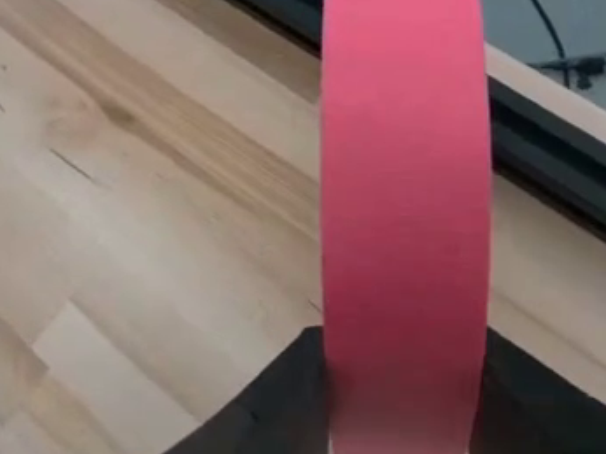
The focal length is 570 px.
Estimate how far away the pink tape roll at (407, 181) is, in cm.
8.0
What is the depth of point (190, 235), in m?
0.212
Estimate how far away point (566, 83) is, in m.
1.102
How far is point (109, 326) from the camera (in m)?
0.208
